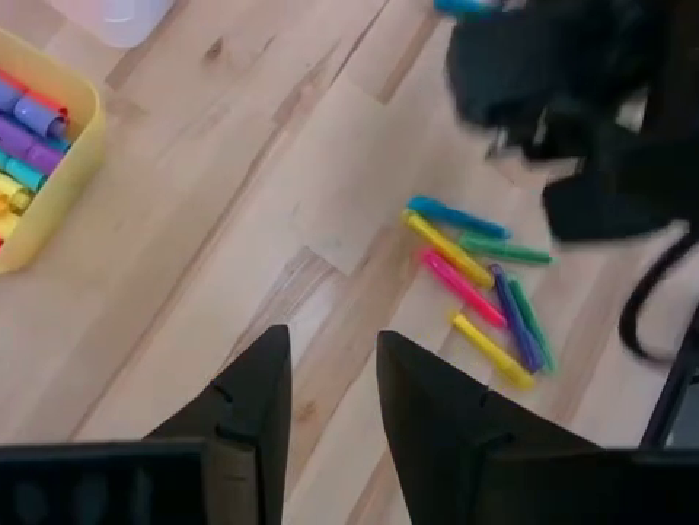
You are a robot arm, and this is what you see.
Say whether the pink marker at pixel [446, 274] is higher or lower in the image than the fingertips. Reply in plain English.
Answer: The pink marker at pixel [446, 274] is higher in the image.
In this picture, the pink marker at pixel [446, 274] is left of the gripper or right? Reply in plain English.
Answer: In the photo, the pink marker at pixel [446, 274] is found to the right of the gripper.
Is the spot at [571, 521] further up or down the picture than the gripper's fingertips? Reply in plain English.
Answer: The spot at [571, 521] is further down in the picture.
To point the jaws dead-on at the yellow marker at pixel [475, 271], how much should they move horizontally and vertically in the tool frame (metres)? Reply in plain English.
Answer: The alignment correction needed for the yellow marker at pixel [475, 271] in the gripper's frame is 0.124 metres right and 0.069 metres down.
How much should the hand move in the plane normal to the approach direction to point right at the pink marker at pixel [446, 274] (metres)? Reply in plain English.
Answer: Aligning the claw with the pink marker at pixel [446, 274] in the gripper frame takes 0.100 metres right and 0.070 metres down.
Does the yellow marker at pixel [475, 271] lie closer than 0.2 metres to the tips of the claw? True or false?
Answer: False
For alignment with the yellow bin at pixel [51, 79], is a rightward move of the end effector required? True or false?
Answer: False
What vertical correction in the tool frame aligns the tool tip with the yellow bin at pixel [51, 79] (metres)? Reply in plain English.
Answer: In the tool frame, the vertical correction needed to align with the yellow bin at pixel [51, 79] is 0.065 metres up.
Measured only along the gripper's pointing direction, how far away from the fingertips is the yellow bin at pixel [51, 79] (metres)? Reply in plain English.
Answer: Counting only the direction the gripper points, the yellow bin at pixel [51, 79] is ahead of the jaw tips by 0.193 metres.
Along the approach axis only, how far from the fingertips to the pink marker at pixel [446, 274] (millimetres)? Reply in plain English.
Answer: The gripper's remaining advance to be level with the pink marker at pixel [446, 274] is 232 millimetres.
